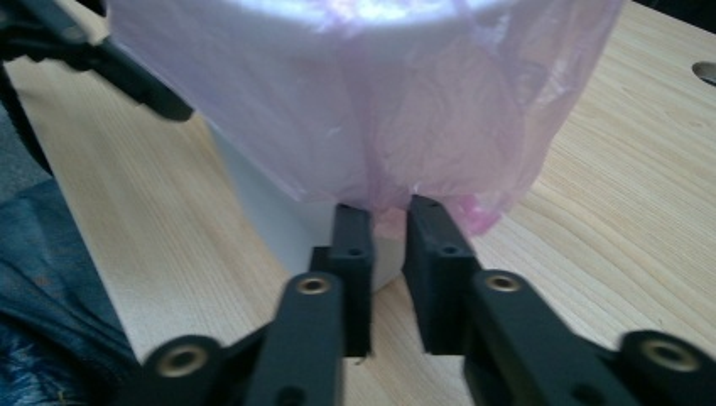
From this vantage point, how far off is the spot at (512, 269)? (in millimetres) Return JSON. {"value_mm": 211}
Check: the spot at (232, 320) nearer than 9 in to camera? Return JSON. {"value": true}
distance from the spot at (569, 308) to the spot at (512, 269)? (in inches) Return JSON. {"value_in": 1.4}
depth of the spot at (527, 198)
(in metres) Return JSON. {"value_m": 0.244}
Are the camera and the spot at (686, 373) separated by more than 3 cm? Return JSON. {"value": true}
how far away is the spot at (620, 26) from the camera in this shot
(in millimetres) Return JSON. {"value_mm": 397}
